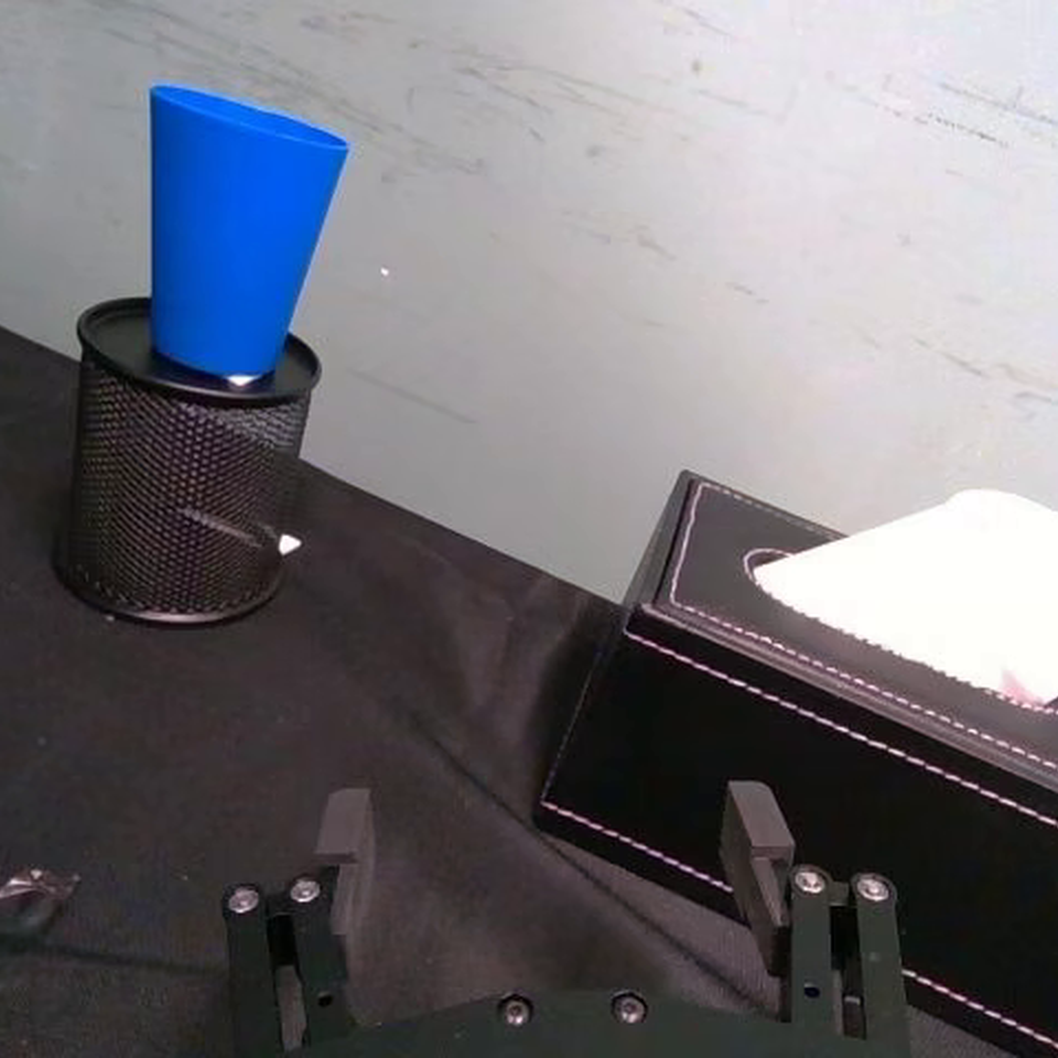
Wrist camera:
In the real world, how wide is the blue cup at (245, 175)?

Maybe 5.0 cm.

